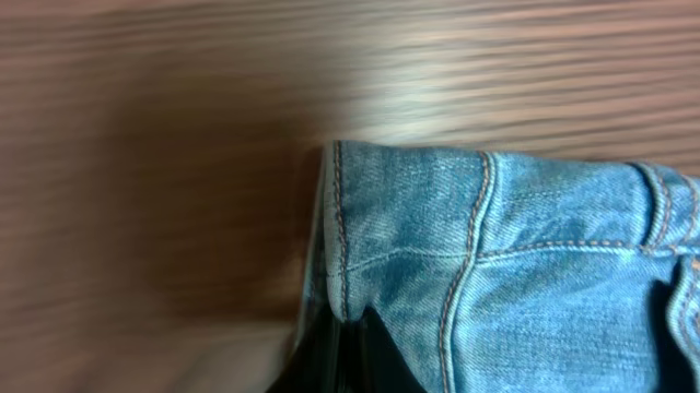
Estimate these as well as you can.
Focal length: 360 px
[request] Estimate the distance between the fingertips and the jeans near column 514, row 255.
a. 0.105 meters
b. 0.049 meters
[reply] b. 0.049 meters
